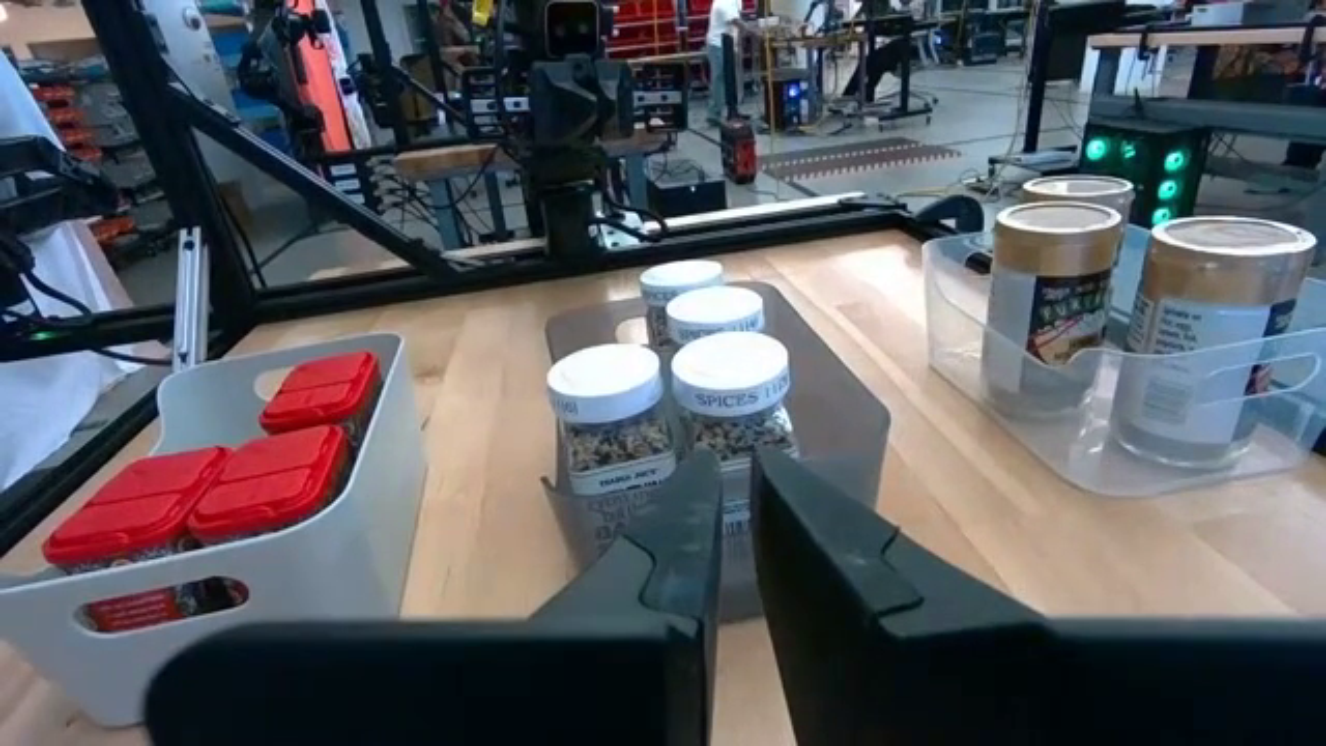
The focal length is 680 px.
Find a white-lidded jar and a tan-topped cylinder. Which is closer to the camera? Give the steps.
White-lidded jar: pixel (606, 382), depth ~ 25.6 cm
Tan-topped cylinder: pixel (1227, 262), depth ~ 29.5 cm
Depths: 25.6 < 29.5
Answer: white-lidded jar
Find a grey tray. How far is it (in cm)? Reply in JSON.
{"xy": [836, 411], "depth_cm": 31.0}
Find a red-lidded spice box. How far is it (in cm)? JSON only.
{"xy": [328, 390], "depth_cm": 33.9}
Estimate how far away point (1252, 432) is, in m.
0.323
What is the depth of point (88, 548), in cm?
24.9
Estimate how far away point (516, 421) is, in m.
0.462
